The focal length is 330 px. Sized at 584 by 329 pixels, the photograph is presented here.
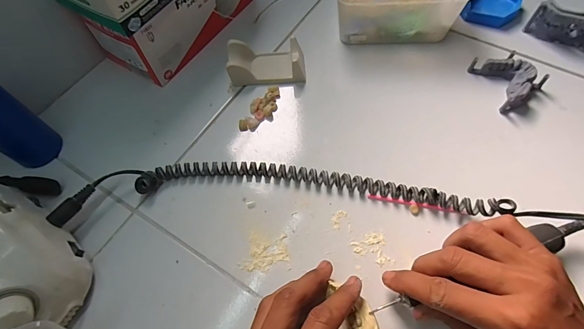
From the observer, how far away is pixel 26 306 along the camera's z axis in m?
0.248

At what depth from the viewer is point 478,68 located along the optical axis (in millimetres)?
396

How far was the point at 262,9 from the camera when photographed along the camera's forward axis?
0.467 metres

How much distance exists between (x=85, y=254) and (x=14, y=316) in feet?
0.269

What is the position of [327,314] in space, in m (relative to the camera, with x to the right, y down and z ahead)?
(0.025, 0.104, 0.233)

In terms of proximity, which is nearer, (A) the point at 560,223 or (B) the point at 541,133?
(A) the point at 560,223

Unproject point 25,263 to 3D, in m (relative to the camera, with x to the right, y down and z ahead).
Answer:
(-0.208, 0.077, 0.261)

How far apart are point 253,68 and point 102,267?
1.494 feet

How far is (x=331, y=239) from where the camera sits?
318 mm

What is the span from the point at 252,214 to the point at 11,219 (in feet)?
0.653

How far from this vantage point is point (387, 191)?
0.330 m

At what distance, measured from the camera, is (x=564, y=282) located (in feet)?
0.774

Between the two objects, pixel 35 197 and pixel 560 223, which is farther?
pixel 35 197

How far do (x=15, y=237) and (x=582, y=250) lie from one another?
1.580 feet

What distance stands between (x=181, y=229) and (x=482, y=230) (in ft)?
0.875

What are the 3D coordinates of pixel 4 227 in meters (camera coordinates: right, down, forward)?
(-0.229, 0.050, 0.266)

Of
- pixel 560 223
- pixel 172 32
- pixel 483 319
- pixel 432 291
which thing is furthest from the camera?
pixel 172 32

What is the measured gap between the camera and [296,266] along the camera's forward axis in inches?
12.16

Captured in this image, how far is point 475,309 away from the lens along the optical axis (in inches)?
8.79

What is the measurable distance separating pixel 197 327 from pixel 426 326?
0.564 metres

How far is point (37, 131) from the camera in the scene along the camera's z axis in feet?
1.161

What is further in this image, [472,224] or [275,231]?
[275,231]

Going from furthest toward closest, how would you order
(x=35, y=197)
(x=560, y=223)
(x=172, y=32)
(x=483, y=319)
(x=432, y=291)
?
(x=172, y=32) → (x=35, y=197) → (x=560, y=223) → (x=432, y=291) → (x=483, y=319)
